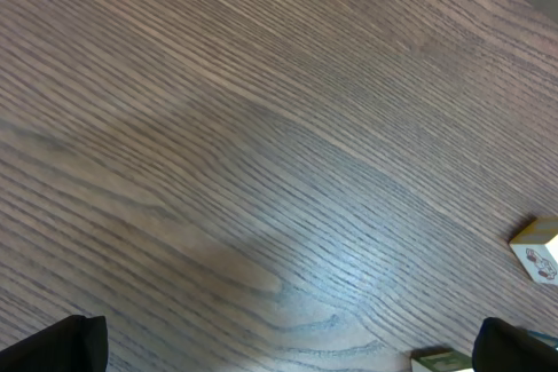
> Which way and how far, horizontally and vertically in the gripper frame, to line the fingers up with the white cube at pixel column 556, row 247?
Right 16.1 centimetres and down 4.2 centimetres.
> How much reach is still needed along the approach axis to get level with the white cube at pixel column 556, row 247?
11.0 centimetres.
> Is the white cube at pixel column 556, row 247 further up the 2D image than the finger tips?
Yes.
